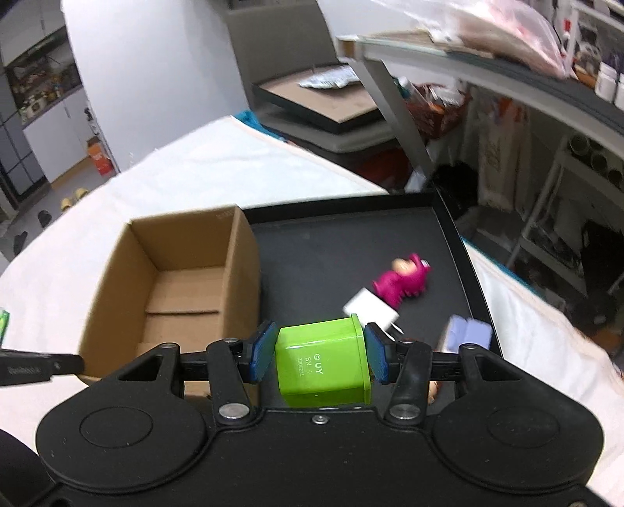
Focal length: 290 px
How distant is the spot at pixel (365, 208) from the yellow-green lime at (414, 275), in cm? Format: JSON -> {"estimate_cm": null}
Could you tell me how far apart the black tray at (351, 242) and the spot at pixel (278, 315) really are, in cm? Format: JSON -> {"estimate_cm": 12.6}
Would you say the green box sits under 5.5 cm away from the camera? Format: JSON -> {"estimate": false}
